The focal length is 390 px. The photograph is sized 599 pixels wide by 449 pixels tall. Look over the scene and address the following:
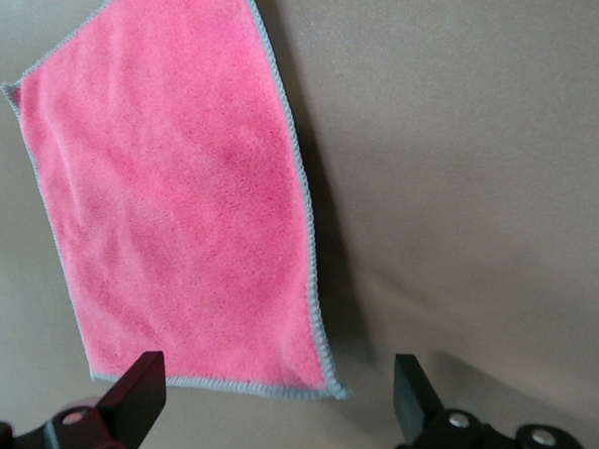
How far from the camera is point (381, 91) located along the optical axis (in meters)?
0.157

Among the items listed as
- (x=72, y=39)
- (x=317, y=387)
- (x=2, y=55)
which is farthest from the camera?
(x=2, y=55)

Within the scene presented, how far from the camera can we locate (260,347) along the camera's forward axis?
21.0cm

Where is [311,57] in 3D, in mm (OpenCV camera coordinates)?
(5, -74, 171)

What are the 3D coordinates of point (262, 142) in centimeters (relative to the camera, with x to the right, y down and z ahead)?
(-1.8, -4.0, 19.0)

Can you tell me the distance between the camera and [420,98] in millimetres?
150

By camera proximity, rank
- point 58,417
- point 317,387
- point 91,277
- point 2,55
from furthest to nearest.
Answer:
point 2,55, point 91,277, point 317,387, point 58,417

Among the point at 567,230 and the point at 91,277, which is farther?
the point at 91,277

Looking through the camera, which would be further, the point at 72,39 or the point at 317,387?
the point at 72,39

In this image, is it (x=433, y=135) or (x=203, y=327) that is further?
(x=203, y=327)

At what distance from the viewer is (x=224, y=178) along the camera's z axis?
206 millimetres

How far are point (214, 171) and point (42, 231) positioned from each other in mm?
196

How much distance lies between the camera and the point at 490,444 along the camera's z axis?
0.099 metres

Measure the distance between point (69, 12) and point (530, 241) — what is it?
300mm

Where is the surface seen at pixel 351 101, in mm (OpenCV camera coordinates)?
(22, -52, 165)

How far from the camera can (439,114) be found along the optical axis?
0.147 m

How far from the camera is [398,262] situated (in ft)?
0.540

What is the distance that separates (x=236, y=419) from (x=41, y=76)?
27.2 cm

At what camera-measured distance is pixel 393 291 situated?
0.168 m

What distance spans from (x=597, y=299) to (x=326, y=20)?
5.84 inches

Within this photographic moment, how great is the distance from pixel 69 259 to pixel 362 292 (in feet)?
0.778

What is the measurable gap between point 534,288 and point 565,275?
0.011m

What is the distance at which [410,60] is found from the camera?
0.149 metres
